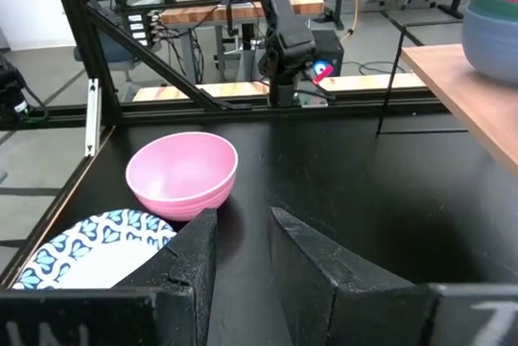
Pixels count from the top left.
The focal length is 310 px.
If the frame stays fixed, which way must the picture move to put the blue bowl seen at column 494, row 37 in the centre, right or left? Left.
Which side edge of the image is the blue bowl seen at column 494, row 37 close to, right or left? Right.
